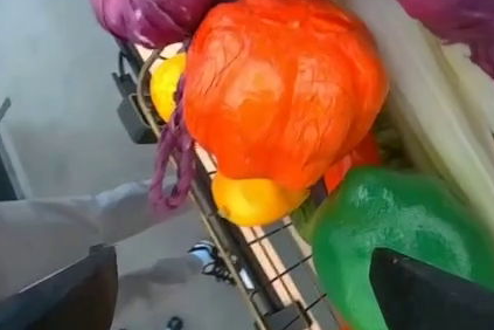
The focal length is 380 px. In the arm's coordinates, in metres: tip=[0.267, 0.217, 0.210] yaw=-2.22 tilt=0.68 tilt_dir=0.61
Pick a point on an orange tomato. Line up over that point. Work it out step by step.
Orange tomato: pixel (282, 83)
Going straight down, the gripper lands at: (309, 234)
Error right in the picture: about -0.002 m
Error up in the picture: about 0.052 m
Picture right, in the arm's axes = (cos(yaw), sin(yaw)) = (cos(-2.22), sin(-2.22)) = (-0.605, -0.797)
Picture up, in the arm's axes = (-sin(yaw), cos(yaw)) = (0.797, -0.605)
Move = error right * picture right + error up * picture up = -0.002 * (-0.605, -0.797) + 0.052 * (0.797, -0.605) = (0.043, -0.030) m
New position = tip + move = (0.267, 0.217) + (0.043, -0.030) = (0.310, 0.187) m
Distance to move = sqrt(0.043^2 + (-0.030)^2) = 0.052 m
Lined up before moving (within 0.02 m)? 0.052 >= 0.02, so no
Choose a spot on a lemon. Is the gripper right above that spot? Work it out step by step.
Lemon: pixel (251, 200)
Going straight down, the gripper lands at: (309, 234)
Error right in the picture: about -0.060 m
Error up in the picture: about 0.000 m
Picture right, in the arm's axes = (cos(yaw), sin(yaw)) = (cos(-2.22), sin(-2.22)) = (-0.605, -0.797)
Picture up, in the arm's axes = (-sin(yaw), cos(yaw)) = (0.797, -0.605)
Move = error right * picture right + error up * picture up = -0.060 * (-0.605, -0.797) + 0.000 * (0.797, -0.605) = (0.036, 0.048) m
New position = tip + move = (0.267, 0.217) + (0.036, 0.048) = (0.303, 0.265) m
Distance to move = sqrt(0.036^2 + 0.048^2) = 0.060 m
Lined up (within 0.02 m)? 0.060 >= 0.02, so no
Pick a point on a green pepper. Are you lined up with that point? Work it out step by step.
Green pepper: pixel (375, 218)
Going straight down, the gripper lands at: (309, 234)
Error right in the picture: about 0.024 m
Error up in the picture: about 0.010 m
Picture right, in the arm's axes = (cos(yaw), sin(yaw)) = (cos(-2.22), sin(-2.22)) = (-0.605, -0.797)
Picture up, in the arm's axes = (-sin(yaw), cos(yaw)) = (0.797, -0.605)
Move = error right * picture right + error up * picture up = 0.024 * (-0.605, -0.797) + 0.010 * (0.797, -0.605) = (-0.007, -0.025) m
New position = tip + move = (0.267, 0.217) + (-0.007, -0.025) = (0.260, 0.192) m
Distance to move = sqrt((-0.007)^2 + (-0.025)^2) = 0.026 m
Lined up (within 0.02 m)? 0.026 >= 0.02, so no
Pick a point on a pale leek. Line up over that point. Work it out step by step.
Pale leek: pixel (451, 101)
Going straight down, the gripper lands at: (309, 234)
Error right in the picture: about 0.039 m
Error up in the picture: about 0.048 m
Picture right, in the arm's axes = (cos(yaw), sin(yaw)) = (cos(-2.22), sin(-2.22)) = (-0.605, -0.797)
Picture up, in the arm's axes = (-sin(yaw), cos(yaw)) = (0.797, -0.605)
Move = error right * picture right + error up * picture up = 0.039 * (-0.605, -0.797) + 0.048 * (0.797, -0.605) = (0.015, -0.060) m
New position = tip + move = (0.267, 0.217) + (0.015, -0.060) = (0.282, 0.157) m
Distance to move = sqrt(0.015^2 + (-0.060)^2) = 0.062 m
Lined up before moving (within 0.02 m)? 0.062 >= 0.02, so no
